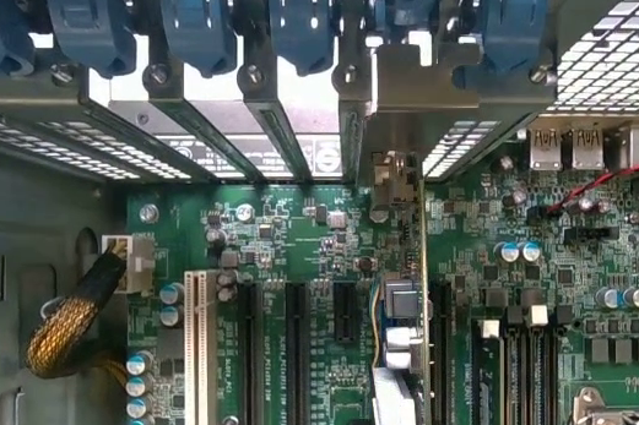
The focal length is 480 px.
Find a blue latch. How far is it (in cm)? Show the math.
Position in the image: (199, 17)
Opposite edges: (163, 24), (230, 12)
Span in pixels = √((230 - 163)² + (24 - 12)²) = 68 px
Actual span ≈ 1.2 cm
Depth = focal length × actual span / span in pixels = 480 × 1.2 / 68 = 8.5 cm
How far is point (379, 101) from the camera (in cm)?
10.2
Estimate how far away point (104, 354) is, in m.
0.196
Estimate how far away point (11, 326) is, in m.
0.151
